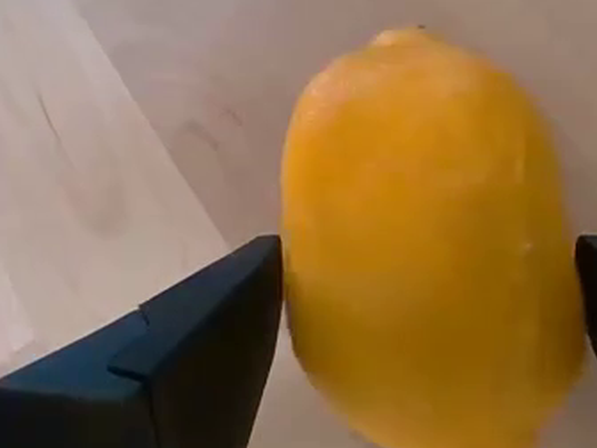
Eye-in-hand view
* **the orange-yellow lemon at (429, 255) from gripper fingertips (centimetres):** 3
